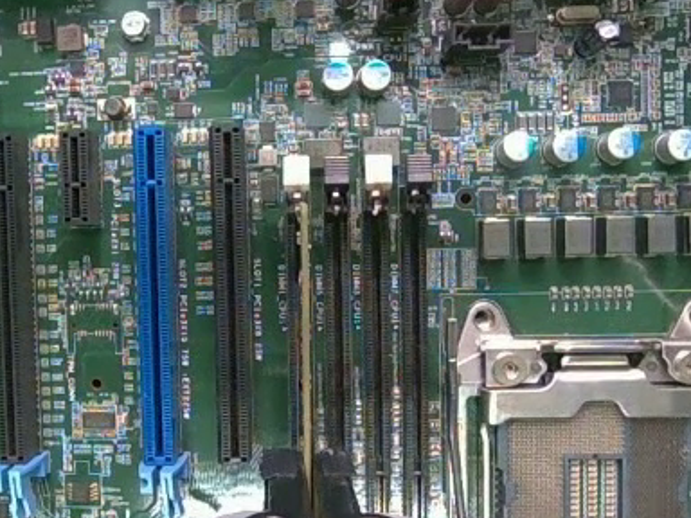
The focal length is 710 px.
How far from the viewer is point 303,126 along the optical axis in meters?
0.195

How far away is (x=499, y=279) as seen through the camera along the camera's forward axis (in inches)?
7.82

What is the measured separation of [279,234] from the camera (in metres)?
0.195

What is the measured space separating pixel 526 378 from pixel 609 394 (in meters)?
0.021

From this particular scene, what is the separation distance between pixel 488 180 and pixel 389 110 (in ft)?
0.108

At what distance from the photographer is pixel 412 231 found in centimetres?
19.6

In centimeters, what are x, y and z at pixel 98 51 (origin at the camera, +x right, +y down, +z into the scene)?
(-6.9, -5.8, 19.1)

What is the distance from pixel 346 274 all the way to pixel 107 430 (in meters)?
0.081

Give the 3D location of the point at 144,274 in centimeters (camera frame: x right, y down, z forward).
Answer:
(-5.5, 0.4, 18.8)

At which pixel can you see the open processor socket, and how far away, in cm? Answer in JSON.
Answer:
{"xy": [591, 466], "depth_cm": 19.9}

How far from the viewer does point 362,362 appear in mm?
197

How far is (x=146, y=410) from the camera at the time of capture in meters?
0.189

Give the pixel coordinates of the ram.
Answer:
[306,340]

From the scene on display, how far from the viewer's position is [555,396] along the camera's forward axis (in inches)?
7.67

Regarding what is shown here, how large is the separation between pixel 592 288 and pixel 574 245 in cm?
1.4

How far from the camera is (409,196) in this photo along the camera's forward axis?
0.186 m
